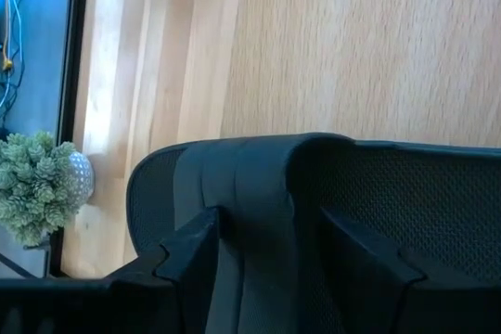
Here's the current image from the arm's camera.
fingertip distance (the plant) (meters): 0.39
